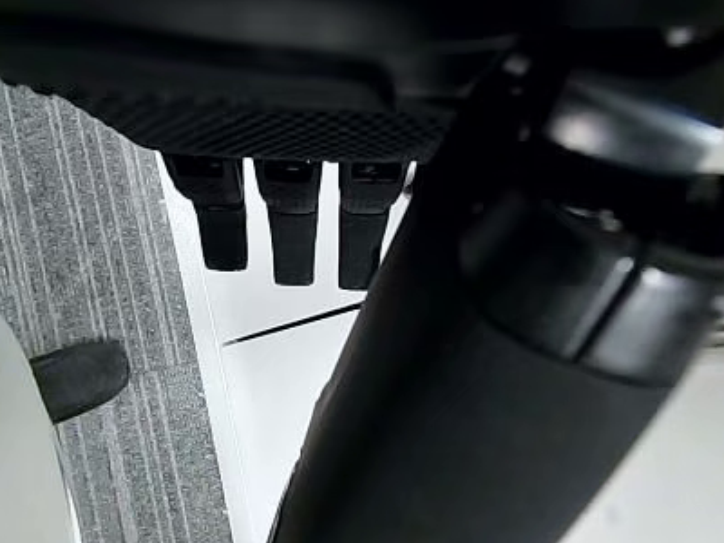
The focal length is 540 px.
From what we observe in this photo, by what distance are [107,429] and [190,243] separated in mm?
217

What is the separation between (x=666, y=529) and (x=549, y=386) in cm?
13.9

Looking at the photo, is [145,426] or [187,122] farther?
[145,426]

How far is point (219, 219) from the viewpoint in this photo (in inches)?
5.68

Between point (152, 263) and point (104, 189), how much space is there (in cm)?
9.6

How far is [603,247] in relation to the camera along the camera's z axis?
1.52 inches

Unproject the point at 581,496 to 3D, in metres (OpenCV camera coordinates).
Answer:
(0.021, 0.022, 0.051)

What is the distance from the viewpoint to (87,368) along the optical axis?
1.755 ft

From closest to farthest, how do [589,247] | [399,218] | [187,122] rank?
[589,247]
[187,122]
[399,218]

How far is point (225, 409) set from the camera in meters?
0.537

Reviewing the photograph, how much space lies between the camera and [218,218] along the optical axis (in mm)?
143

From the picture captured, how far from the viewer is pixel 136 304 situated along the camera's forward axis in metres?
0.587

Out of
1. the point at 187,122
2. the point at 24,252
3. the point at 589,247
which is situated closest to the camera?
the point at 589,247

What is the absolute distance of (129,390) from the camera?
22.24 inches

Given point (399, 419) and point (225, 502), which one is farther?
point (225, 502)

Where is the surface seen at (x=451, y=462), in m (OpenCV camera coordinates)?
(0.008, 0.017, 0.047)

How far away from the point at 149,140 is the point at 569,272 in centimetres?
6.8

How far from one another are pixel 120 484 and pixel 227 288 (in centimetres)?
25.9

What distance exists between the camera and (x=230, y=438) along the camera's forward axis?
0.529 metres

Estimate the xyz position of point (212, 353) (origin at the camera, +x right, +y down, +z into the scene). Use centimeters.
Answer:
(-15.6, 8.6, 55.1)

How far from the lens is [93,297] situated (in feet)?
1.859

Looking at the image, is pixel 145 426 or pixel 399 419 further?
pixel 145 426
